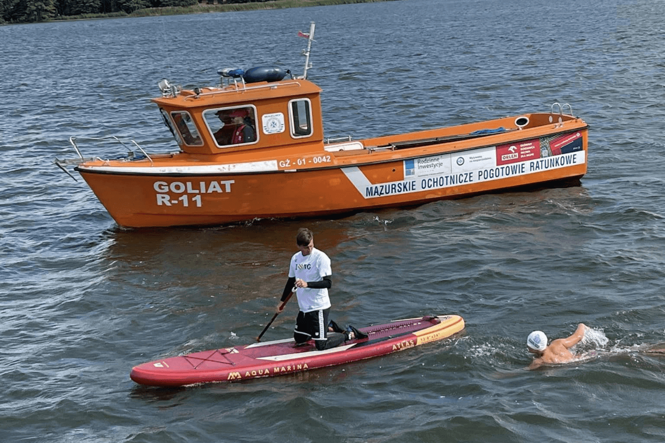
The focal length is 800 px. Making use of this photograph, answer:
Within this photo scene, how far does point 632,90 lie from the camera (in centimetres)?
2797

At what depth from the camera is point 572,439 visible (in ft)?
28.3

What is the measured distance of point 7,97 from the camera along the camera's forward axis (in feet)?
118

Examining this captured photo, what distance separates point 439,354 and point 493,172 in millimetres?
6924

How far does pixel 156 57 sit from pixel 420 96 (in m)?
26.4

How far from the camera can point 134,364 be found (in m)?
10.8

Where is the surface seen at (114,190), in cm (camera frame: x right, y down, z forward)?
(-415, -58, 1517)

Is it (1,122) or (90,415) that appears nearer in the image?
(90,415)

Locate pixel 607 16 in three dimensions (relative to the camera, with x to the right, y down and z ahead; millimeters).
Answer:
(20536, -15310, 59531)

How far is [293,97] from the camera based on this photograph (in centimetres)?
1512

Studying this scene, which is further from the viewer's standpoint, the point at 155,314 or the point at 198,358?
the point at 155,314

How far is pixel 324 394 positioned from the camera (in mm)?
9750

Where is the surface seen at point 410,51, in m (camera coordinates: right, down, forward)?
(4.53, -9.94, 46.41)

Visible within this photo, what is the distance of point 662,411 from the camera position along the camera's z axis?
901cm

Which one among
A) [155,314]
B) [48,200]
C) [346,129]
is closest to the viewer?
[155,314]

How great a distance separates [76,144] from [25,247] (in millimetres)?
10135

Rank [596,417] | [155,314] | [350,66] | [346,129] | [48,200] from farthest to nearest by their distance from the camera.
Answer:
[350,66] → [346,129] → [48,200] → [155,314] → [596,417]

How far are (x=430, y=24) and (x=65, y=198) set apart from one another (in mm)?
52204

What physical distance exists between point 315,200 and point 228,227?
1818 millimetres

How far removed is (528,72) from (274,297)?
80.4 feet

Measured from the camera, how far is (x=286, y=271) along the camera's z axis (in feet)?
45.0

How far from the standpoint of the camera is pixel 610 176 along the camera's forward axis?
18.1 metres

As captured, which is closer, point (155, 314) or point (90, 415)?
point (90, 415)
